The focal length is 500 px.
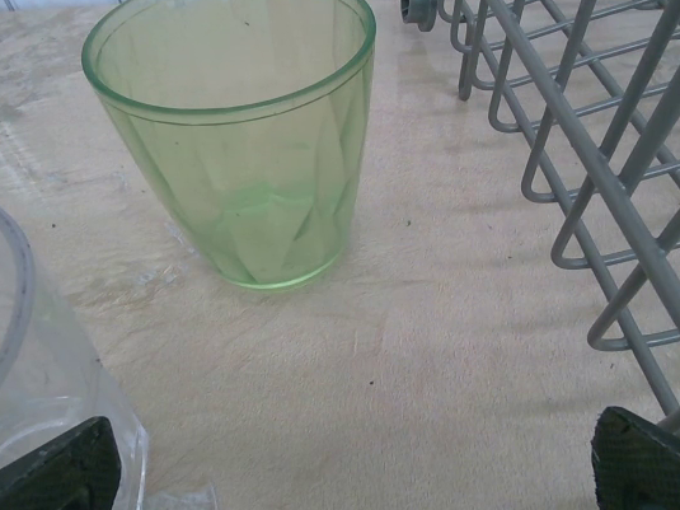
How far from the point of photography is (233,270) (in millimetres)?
184

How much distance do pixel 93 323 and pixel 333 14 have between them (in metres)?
0.142

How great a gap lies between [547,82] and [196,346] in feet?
0.472

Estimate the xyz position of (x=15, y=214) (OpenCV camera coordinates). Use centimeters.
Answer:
(-15.0, -1.9, 23.0)

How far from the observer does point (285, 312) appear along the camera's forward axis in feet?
0.621

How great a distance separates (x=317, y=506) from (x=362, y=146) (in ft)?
0.372

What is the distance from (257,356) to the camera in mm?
178

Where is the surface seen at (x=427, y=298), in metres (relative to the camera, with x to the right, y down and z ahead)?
(0.034, 0.017, 0.190)

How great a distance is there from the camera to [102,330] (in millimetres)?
188

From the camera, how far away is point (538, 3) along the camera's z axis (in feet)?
1.095

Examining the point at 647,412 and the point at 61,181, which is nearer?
the point at 647,412

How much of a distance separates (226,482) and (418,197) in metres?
0.140

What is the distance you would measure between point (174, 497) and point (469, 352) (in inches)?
4.21

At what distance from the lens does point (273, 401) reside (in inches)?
6.56

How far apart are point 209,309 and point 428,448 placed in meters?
0.096

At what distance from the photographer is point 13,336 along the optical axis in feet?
0.271

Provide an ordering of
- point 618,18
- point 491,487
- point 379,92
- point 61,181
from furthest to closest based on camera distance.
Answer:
point 618,18 > point 379,92 > point 61,181 > point 491,487

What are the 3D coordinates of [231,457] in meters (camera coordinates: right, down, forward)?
(-0.034, 0.064, 0.156)

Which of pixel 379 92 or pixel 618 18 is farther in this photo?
pixel 618 18

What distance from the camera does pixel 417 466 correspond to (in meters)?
0.151

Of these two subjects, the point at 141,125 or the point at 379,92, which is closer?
the point at 141,125

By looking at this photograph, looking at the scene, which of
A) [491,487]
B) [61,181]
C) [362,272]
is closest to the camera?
[491,487]

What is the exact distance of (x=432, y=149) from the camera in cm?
24.5
